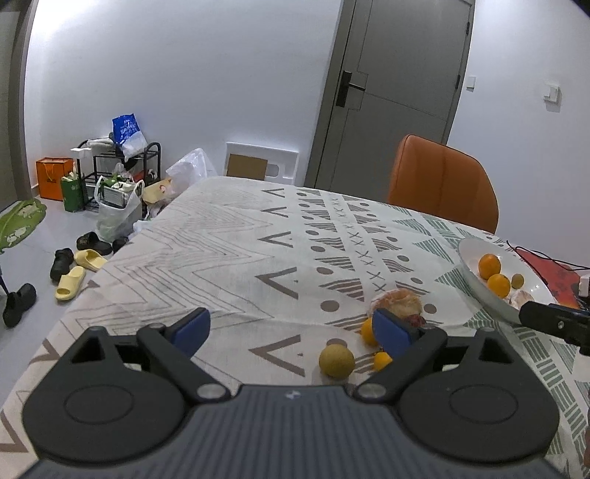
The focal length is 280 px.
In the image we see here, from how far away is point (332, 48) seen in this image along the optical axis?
129.9 cm

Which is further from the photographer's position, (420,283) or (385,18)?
(385,18)

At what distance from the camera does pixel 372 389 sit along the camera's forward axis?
0.198ft

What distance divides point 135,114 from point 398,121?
1.725 metres

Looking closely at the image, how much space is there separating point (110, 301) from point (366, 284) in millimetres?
257

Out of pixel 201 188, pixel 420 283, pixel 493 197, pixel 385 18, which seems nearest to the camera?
pixel 420 283

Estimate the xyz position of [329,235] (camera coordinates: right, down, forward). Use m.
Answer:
(0.051, -0.015, 0.380)

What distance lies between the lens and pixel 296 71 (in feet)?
4.542

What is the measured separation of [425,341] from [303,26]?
1751 mm

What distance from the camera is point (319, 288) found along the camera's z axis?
0.902 feet

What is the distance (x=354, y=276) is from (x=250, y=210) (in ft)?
0.624

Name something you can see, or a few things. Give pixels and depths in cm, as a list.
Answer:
- round yellow-brown fruit (336, 360): 18.6 cm
- patterned cloth (236, 258): 29.3 cm
- rack (159, 161): 162.9 cm

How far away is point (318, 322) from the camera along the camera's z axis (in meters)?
0.240

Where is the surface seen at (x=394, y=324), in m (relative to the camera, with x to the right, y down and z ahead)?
(0.046, 0.036, 0.116)

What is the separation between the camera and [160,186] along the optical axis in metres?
1.547

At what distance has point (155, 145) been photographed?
1.568 m

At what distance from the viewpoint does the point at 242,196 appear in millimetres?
443

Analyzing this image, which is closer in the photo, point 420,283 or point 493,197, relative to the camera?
point 420,283
